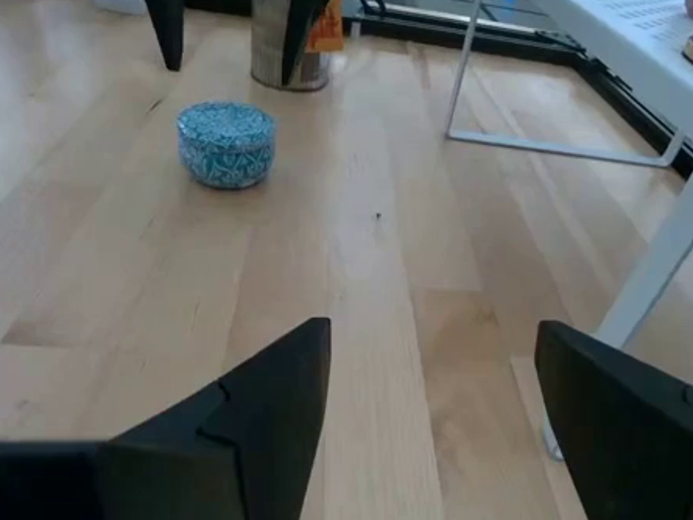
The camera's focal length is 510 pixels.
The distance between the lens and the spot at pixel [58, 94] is 41.7 centimetres.
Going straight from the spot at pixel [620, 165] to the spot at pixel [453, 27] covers 33.9 centimetres.
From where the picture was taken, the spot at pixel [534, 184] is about 40.0 centimetres away.
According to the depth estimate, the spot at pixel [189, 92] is 44.9 centimetres from the camera.
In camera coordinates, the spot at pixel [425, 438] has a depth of 21.4 centimetres.
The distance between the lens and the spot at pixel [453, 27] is 67.2 centimetres.
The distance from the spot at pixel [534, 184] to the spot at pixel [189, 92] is 30.4 centimetres.
